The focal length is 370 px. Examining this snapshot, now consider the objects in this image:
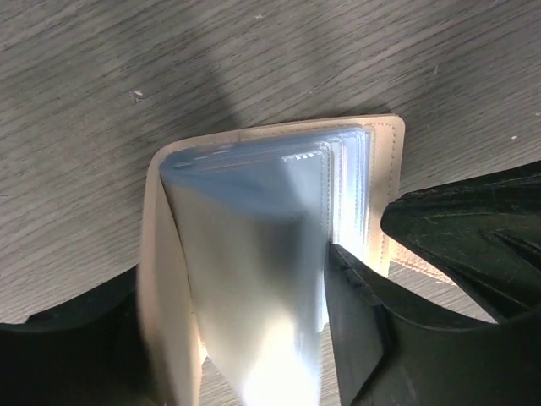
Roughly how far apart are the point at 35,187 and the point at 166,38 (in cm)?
7.0

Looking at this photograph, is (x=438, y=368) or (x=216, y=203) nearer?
(x=438, y=368)

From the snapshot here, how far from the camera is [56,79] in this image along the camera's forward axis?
10.9 centimetres

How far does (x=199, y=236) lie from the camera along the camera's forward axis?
0.408 ft

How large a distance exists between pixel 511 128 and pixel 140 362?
16.1 centimetres

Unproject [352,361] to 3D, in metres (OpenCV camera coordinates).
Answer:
(0.022, 0.042, 0.098)

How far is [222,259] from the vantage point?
127mm

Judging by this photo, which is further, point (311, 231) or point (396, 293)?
point (311, 231)

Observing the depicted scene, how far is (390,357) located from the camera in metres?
0.070

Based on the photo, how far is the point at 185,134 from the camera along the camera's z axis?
0.412 ft

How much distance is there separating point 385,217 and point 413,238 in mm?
12

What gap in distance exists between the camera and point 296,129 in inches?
5.16

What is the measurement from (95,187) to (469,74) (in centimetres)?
14.2

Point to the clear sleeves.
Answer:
(255, 255)

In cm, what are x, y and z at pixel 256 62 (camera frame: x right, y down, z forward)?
(-0.5, -4.6, 11.8)

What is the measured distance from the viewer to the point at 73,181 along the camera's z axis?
0.126 meters

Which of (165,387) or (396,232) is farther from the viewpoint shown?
(396,232)

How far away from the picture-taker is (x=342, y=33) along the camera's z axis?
0.119 meters
